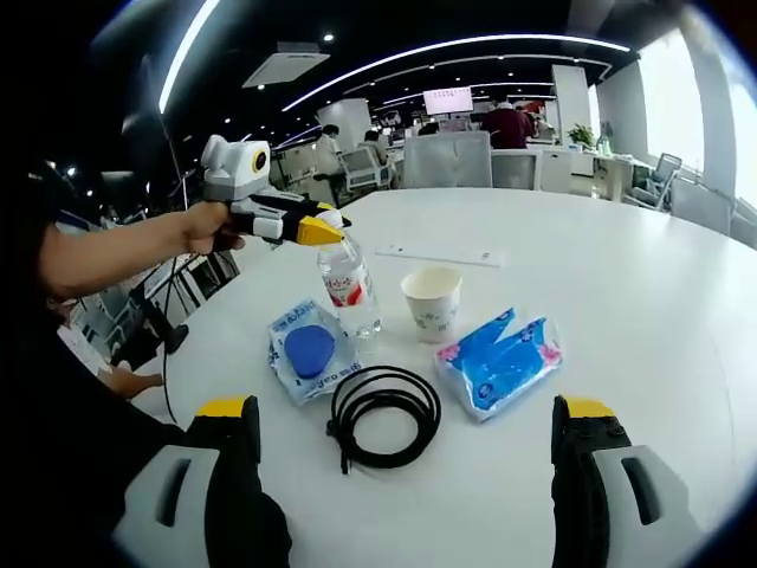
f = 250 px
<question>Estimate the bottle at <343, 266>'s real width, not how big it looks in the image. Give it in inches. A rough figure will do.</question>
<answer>Around 2 inches across.</answer>
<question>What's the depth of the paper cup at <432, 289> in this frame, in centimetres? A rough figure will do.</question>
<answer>The camera is 32 centimetres from the paper cup at <432, 289>.</answer>
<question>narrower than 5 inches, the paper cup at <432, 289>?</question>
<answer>Yes.</answer>
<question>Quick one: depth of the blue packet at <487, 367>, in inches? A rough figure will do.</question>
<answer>It's about 10 inches away.</answer>
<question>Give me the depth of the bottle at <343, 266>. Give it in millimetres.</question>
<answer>I'd estimate 273 millimetres.</answer>
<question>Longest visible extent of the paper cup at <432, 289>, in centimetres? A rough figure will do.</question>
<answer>I'd guess 10 centimetres.</answer>
